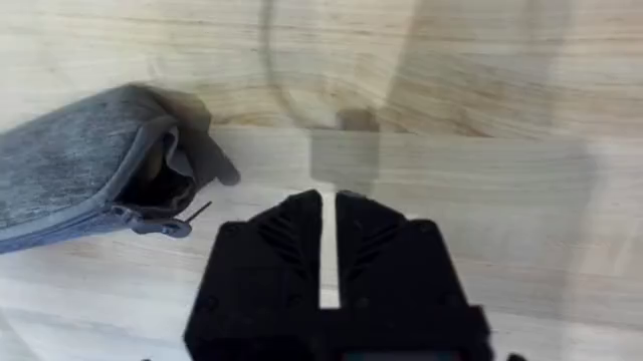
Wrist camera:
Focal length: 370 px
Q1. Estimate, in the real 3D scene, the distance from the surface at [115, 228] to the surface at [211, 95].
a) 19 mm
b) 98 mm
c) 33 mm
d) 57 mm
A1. b) 98 mm

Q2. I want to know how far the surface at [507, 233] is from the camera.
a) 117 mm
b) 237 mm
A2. b) 237 mm

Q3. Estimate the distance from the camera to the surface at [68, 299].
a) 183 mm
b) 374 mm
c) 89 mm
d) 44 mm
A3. b) 374 mm

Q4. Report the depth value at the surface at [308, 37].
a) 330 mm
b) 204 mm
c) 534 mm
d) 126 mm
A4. b) 204 mm

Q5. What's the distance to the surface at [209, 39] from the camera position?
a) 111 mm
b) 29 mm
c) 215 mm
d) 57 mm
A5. c) 215 mm

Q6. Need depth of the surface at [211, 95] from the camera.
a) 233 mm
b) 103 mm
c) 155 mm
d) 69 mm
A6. a) 233 mm

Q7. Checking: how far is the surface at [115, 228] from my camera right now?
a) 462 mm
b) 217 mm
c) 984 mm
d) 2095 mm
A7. b) 217 mm

